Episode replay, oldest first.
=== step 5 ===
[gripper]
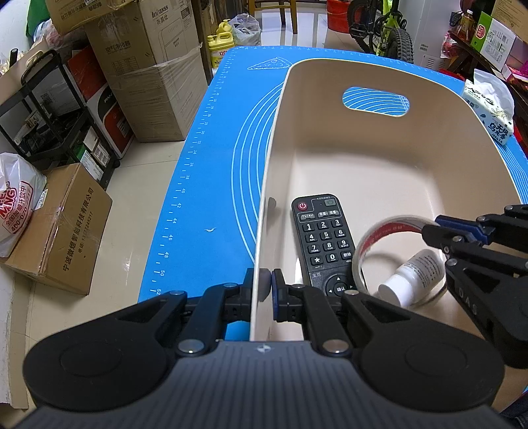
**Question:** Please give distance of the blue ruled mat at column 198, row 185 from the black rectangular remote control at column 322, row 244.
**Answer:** 15.4 cm

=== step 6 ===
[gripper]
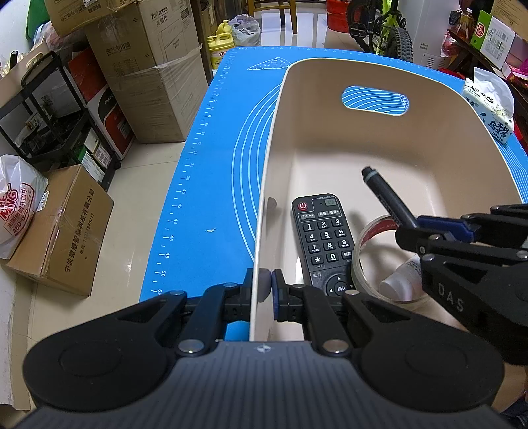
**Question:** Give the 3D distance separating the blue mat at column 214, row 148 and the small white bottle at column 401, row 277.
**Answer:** 25.6 cm

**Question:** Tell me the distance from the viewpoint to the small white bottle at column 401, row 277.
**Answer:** 15.9 cm

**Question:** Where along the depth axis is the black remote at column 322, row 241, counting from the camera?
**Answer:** 21.4 cm

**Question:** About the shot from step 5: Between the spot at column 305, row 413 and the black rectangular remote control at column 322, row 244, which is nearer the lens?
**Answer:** the spot at column 305, row 413

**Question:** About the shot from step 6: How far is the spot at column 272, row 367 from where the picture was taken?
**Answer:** 5.2 cm

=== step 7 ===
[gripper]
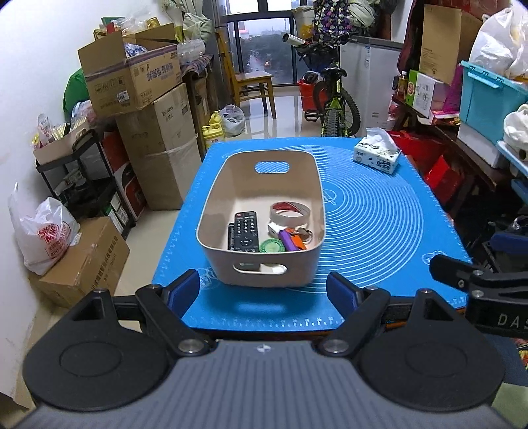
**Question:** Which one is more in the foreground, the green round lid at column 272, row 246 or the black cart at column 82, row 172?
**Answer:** the green round lid

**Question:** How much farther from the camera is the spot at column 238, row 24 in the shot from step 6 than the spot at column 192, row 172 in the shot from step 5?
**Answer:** 99.6 cm

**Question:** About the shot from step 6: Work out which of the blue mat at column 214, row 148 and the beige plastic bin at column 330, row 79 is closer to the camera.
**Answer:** the beige plastic bin

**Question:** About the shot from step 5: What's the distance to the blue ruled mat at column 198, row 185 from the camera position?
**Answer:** 27.4 cm

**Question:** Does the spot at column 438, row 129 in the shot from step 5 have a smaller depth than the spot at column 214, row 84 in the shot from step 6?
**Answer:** yes

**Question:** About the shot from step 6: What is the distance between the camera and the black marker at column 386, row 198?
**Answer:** 16.2 cm

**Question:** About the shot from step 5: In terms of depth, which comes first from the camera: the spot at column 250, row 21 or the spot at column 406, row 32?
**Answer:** the spot at column 406, row 32

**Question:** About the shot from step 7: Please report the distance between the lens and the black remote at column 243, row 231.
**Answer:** 50.4 cm

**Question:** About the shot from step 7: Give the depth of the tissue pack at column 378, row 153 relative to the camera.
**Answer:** 64.9 cm

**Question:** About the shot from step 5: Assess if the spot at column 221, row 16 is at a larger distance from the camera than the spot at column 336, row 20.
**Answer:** no

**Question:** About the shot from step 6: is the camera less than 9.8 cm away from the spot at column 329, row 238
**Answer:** no

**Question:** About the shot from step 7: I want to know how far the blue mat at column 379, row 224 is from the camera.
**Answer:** 51.4 cm

